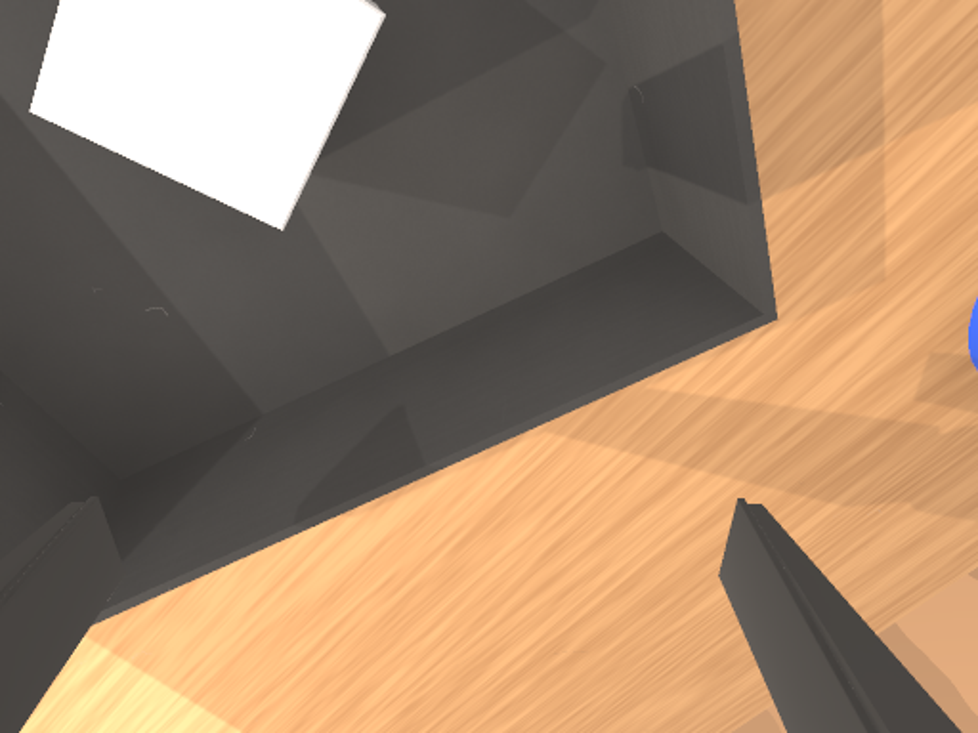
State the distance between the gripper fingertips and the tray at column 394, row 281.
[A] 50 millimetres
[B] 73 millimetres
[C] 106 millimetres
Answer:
B
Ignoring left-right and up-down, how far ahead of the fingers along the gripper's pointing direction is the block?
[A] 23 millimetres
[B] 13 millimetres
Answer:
A
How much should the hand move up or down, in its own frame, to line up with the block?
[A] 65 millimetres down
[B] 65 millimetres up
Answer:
B
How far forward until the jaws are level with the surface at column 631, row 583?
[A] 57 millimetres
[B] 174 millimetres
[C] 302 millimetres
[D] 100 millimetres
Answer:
D
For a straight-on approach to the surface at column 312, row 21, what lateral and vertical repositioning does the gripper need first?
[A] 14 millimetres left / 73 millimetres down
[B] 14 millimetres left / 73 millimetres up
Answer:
B
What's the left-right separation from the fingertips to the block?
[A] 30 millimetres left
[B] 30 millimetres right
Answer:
A
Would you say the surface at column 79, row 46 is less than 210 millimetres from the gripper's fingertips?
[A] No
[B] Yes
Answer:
B
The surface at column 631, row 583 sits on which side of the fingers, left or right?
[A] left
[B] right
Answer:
B
